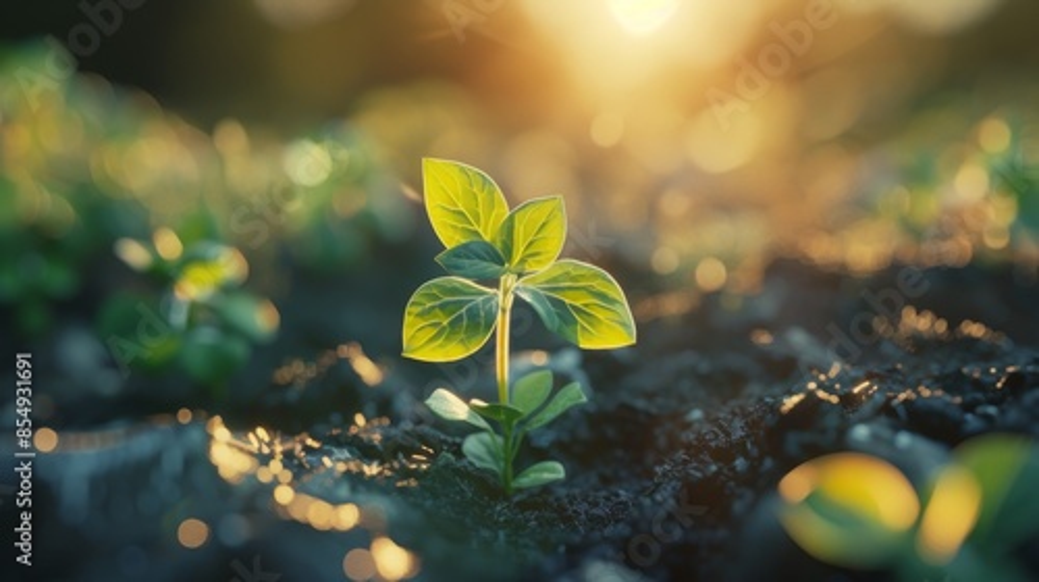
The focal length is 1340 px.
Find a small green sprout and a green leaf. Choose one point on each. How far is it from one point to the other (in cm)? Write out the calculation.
Small green sprout: at (487, 308), depth ≈ 36.2 cm
Green leaf: at (580, 304), depth ≈ 36.1 cm
Gap across the image ≈ 2.5 cm
Depth gap = 36.2 - 36.1 = 0.1 cm
Straight-line distance = √(gap across the image² + depth gap²) = √(2.5² + 0.1²) = 2.5 cm
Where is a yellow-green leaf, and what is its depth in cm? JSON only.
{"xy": [848, 510], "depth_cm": 31.7}
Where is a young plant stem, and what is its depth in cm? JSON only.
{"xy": [505, 373], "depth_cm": 36.9}
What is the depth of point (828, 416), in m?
0.376
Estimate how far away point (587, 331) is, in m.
0.359
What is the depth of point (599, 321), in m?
0.358
